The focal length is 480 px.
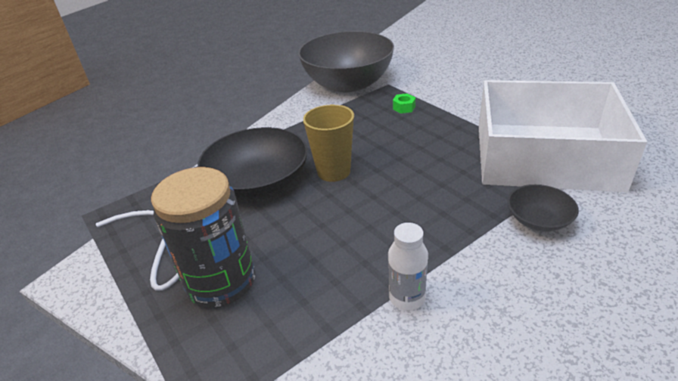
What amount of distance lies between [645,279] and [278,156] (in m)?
0.552

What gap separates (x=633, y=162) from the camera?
0.657m

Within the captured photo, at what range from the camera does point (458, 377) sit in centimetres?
48.6

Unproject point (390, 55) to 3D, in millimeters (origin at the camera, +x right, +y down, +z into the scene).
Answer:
(104, -271, 956)

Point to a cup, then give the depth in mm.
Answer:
(331,140), 703 mm

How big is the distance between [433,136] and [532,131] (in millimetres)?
168

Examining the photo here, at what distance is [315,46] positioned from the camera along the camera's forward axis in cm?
105.3

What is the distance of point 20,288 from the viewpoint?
1.838 metres

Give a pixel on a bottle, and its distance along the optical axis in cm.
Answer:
[408, 267], 51.0 cm

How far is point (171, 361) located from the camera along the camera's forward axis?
524 millimetres

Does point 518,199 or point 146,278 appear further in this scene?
point 518,199

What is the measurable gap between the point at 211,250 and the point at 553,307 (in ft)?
1.280

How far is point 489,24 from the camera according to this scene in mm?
1253

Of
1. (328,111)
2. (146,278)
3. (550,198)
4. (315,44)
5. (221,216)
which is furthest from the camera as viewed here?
(315,44)

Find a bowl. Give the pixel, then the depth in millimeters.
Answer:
(542, 207), 670 millimeters

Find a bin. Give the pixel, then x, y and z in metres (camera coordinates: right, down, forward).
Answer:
(558, 119), at (0.380, -0.122, 0.825)

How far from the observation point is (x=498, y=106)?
0.831 m

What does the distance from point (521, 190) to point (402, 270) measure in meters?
0.261

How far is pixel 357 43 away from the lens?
1.072m

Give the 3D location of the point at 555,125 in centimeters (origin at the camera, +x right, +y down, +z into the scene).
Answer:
(37.7, -11.4, 83.2)

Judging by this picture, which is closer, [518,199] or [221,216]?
[221,216]
